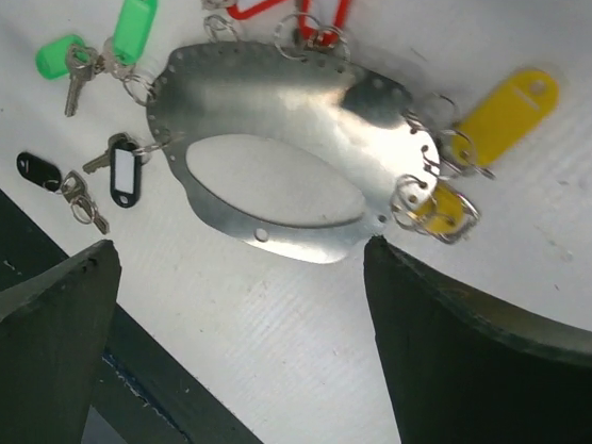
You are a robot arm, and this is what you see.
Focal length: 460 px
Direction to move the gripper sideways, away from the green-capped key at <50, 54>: right.
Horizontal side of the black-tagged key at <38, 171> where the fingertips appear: right
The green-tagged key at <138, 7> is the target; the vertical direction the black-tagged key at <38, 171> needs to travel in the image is up.
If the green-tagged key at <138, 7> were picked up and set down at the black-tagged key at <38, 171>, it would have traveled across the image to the left.
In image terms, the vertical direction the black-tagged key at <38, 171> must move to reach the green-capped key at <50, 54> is up.
